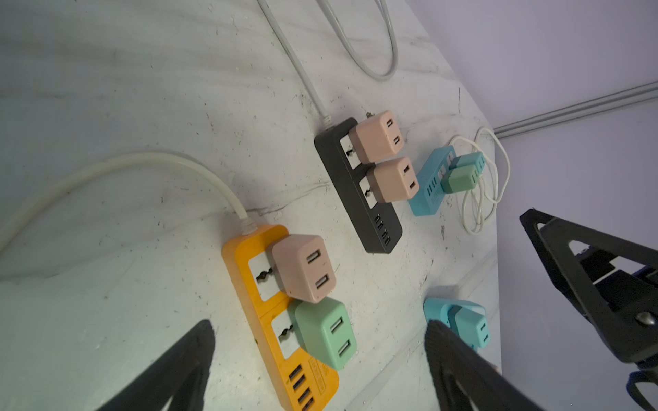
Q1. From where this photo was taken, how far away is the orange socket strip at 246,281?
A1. 17.4cm.

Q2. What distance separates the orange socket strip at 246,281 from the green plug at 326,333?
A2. 6.8cm.

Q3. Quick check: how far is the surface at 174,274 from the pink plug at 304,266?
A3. 10.0cm.

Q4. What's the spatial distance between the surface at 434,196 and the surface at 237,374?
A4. 34.7cm.

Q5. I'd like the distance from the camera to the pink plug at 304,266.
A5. 15.5cm.

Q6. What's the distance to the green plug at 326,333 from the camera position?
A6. 16.1cm.

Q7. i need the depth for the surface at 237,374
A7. 19.3cm.

